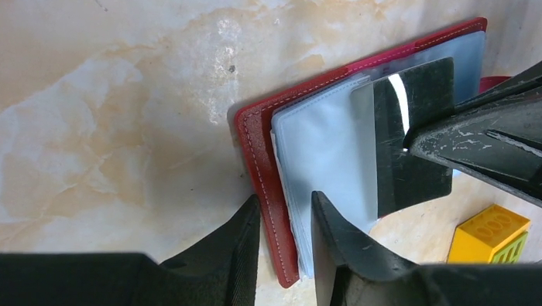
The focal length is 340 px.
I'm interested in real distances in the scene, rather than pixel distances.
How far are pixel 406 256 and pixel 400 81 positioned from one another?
154 mm

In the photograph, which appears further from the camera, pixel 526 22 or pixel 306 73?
pixel 526 22

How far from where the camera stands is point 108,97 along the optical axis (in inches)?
4.21

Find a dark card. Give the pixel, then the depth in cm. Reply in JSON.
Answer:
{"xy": [413, 122], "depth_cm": 16.9}

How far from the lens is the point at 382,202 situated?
186 millimetres

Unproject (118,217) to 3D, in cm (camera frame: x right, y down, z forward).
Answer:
(-5.5, 2.3, 12.3)

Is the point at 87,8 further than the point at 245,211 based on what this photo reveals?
No

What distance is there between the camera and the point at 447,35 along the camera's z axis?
175mm

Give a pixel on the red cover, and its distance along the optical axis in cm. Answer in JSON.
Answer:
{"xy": [260, 164], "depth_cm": 14.4}

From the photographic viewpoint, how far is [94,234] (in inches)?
4.74

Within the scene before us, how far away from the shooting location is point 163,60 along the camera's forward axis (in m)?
0.111

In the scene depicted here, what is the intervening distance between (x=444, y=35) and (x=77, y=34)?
169 mm

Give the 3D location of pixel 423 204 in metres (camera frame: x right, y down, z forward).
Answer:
(0.111, 0.037, 0.235)

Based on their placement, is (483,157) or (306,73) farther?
(483,157)

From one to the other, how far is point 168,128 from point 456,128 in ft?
0.438

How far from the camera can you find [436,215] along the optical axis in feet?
0.826

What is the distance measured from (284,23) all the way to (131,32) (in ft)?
0.180

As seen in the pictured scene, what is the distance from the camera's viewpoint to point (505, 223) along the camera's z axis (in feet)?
0.917

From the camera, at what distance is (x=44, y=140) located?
0.336ft
